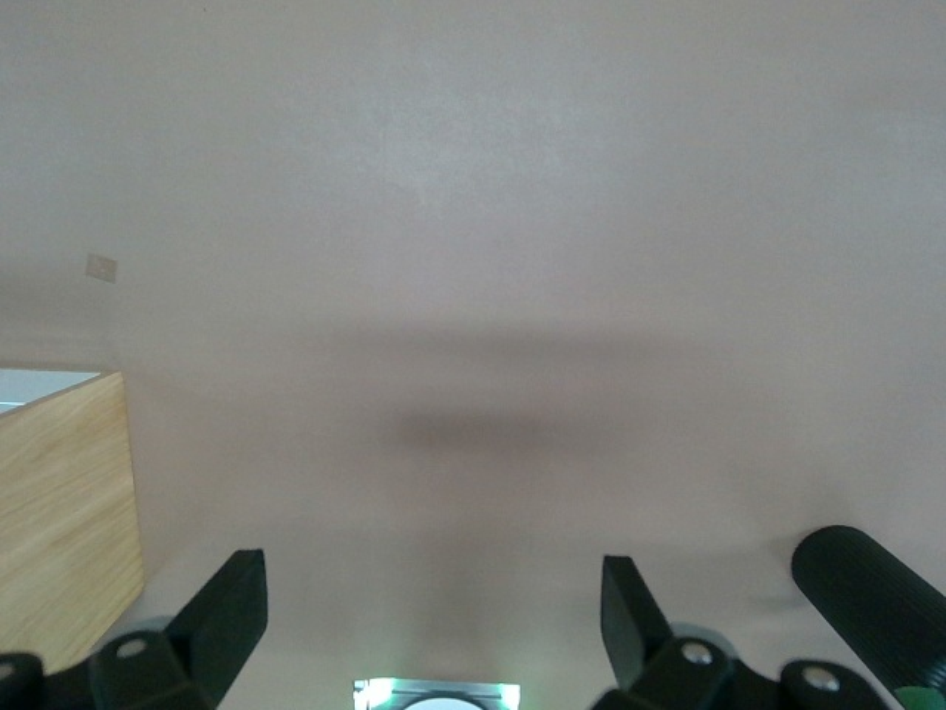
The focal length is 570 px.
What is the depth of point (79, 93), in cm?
52.0
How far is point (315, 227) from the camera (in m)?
0.548
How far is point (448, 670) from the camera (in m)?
0.669
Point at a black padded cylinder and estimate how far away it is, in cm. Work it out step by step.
Location: (881, 607)
Edge pixels: (846, 640), (918, 577)
Size in pixels = √((918 − 846)² + (640 − 577)²) = 96 px
Actual size ≈ 9.0 cm
Distance = focal length × actual size / size in pixels = 570 × 9.0 / 96 = 53.4 cm
